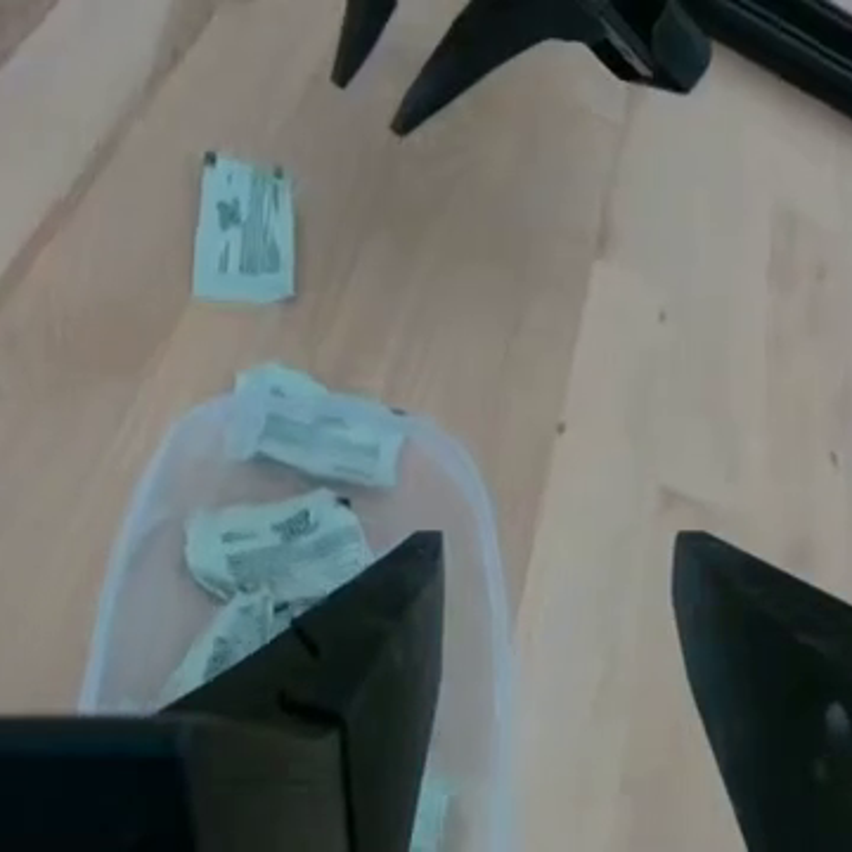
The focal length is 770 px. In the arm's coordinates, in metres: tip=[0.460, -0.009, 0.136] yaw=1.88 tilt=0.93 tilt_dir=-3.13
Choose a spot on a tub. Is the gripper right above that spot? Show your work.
Tub: pixel (467, 533)
Going straight down, the gripper lands at: (343, 712)
Gap right in the image ≈ 0.036 m
Gap up in the image ≈ 0.061 m
Image right, in the arm's axes = (cos(yaw), sin(yaw)) = (cos(1.88), sin(1.88)) = (-0.304, 0.953)
Image up, in the arm's axes = (-sin(yaw), cos(yaw)) = (-0.953, -0.304)
Move = gap right × image right + gap up × image up = 0.036 × (-0.304, 0.953) + 0.061 × (-0.953, -0.304) = (-0.069, 0.016) m
New position = tip + move = (0.460, -0.009) + (-0.069, 0.016) = (0.391, 0.007) m
Length of the move = √((-0.069)² + 0.016²) = 0.071 m
Lined up (within 0.02 m)? 0.071 ≥ 0.02, so no
